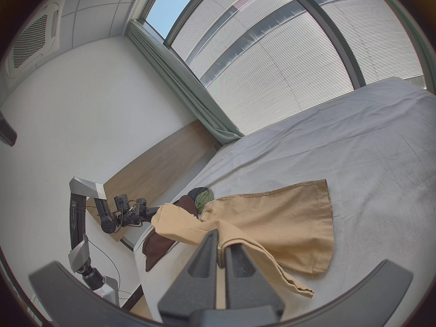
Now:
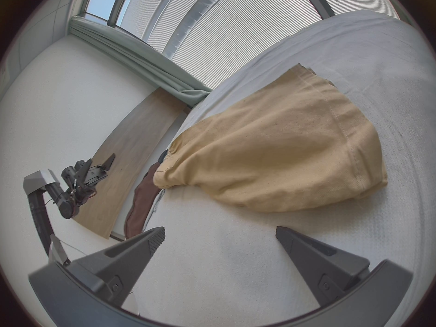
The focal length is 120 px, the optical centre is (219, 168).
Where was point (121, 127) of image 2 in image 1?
[158, 148]
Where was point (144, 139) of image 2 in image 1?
[174, 164]
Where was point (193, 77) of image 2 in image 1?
[229, 120]
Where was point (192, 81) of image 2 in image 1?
[228, 122]
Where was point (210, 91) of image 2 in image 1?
[241, 136]
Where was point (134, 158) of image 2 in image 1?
[162, 179]
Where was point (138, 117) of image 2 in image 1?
[174, 143]
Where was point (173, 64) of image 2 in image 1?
[215, 104]
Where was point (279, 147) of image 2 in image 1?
[286, 244]
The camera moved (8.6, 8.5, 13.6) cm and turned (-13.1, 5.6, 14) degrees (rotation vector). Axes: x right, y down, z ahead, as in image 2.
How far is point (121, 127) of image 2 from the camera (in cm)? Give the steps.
Same point in image 1: (158, 148)
Lens distortion: too large to triangulate
Estimated depth ~ 81.5 cm
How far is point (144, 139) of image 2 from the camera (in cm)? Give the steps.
Same point in image 1: (174, 164)
Lens distortion: too large to triangulate
Estimated depth ~ 92.8 cm
